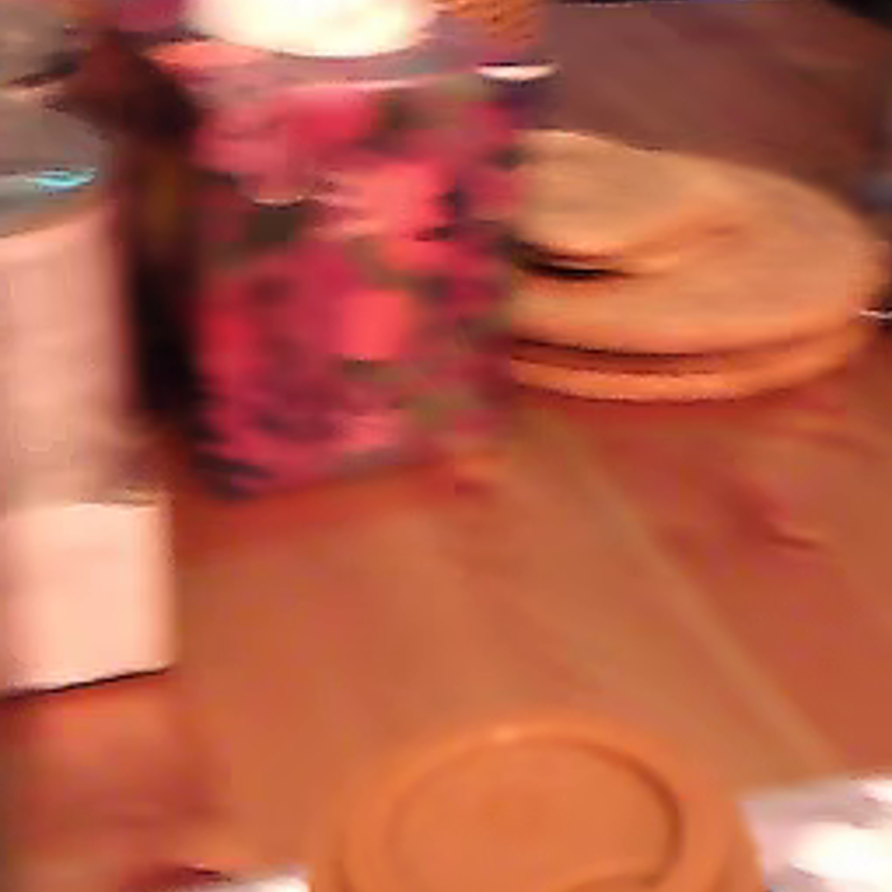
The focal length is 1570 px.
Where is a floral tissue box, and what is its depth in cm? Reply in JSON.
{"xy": [309, 204], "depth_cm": 41.9}
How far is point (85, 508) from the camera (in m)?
0.35
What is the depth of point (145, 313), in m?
0.48
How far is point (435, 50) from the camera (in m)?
0.43
